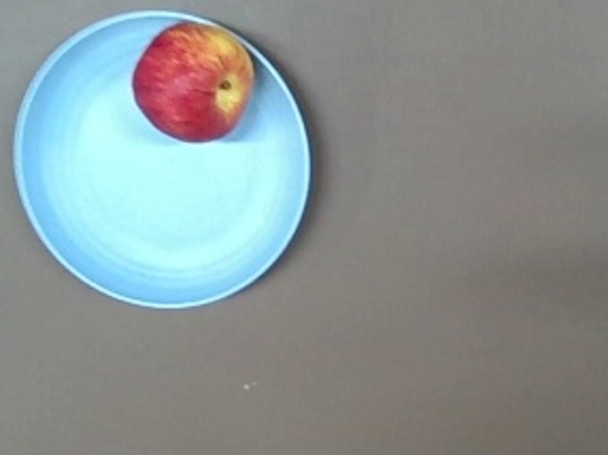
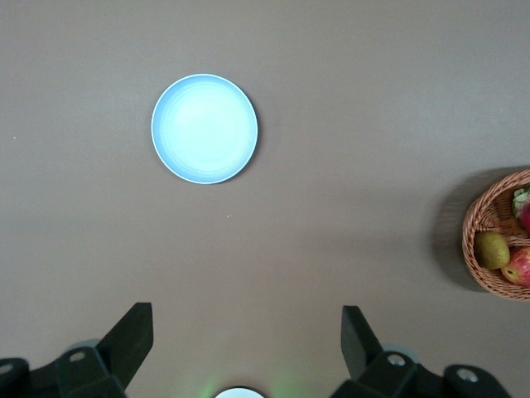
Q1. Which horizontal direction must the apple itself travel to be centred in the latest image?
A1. left

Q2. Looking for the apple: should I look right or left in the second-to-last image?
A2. left

